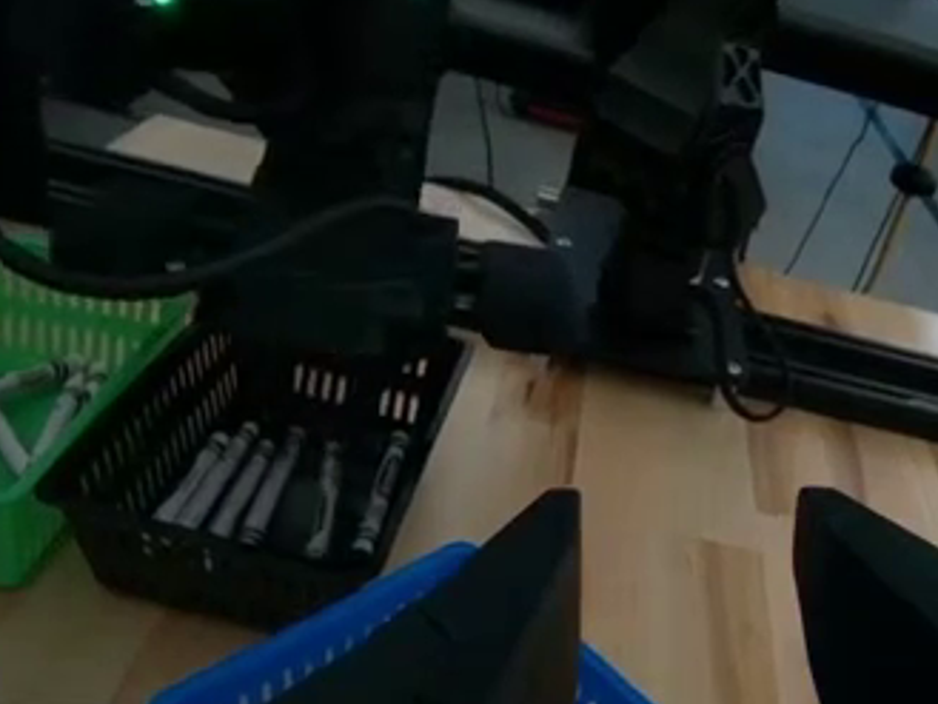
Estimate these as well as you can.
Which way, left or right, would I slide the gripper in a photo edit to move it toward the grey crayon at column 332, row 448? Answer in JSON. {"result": "left"}
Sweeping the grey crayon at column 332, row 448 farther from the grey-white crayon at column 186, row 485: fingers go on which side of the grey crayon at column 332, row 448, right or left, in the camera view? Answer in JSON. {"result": "left"}
